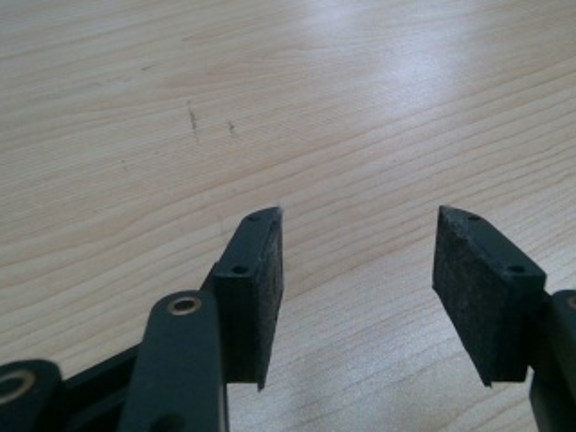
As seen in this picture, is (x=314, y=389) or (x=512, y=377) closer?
(x=512, y=377)

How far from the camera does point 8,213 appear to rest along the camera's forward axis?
214 millimetres

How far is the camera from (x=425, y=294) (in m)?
0.15

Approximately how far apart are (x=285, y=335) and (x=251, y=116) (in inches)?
5.44

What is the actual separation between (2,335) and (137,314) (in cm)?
5.6

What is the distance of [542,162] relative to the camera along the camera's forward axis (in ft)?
0.61

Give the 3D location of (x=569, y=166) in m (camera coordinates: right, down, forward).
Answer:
(0.141, -0.025, 0.184)

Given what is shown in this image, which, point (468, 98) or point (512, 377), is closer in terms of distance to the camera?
point (512, 377)

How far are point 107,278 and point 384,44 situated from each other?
227mm

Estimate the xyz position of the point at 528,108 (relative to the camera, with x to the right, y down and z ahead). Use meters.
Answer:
(0.138, -0.061, 0.212)

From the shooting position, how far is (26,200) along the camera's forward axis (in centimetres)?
21.8

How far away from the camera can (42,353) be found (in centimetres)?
16.3

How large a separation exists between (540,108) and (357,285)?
0.15 meters

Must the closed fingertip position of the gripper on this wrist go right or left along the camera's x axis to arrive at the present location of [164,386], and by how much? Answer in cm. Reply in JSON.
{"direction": "left", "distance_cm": 3.5}

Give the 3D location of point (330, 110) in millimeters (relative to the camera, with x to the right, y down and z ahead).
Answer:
(26, -63, 232)

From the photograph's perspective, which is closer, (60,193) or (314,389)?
(314,389)

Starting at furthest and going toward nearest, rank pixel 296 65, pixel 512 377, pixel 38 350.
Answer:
pixel 296 65, pixel 38 350, pixel 512 377

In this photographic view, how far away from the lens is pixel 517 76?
23.0 cm

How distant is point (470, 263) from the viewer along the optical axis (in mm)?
83

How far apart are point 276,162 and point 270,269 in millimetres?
129

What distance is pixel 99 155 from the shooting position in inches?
9.17

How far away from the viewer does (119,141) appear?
23.9 centimetres

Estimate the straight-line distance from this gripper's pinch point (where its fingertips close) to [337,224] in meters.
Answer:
0.07

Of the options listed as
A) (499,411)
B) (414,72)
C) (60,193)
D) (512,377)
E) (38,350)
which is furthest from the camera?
(414,72)

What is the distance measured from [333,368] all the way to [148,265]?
9.5 centimetres

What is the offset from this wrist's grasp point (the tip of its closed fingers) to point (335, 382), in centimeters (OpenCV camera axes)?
(-0.1, 5.3, 2.8)

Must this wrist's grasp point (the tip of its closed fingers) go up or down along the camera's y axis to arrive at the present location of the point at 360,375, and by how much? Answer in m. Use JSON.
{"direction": "down", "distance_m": 0.051}
